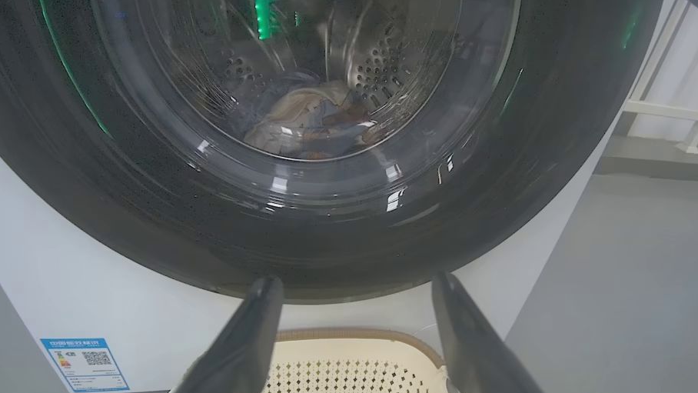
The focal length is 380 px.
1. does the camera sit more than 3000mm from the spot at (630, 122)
Nope
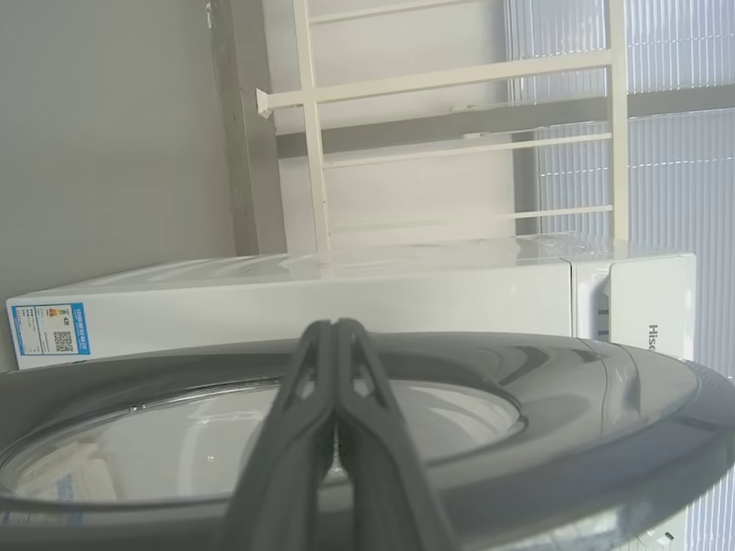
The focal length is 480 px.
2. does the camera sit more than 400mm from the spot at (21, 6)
Yep
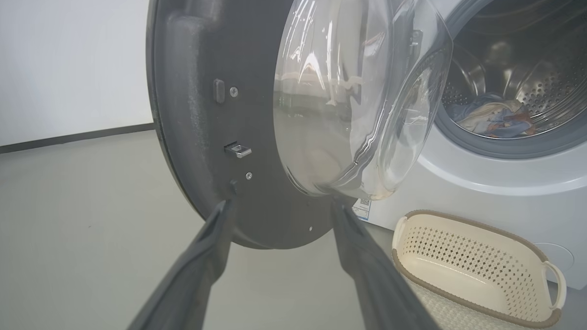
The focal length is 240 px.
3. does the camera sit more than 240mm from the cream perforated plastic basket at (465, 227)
Yep
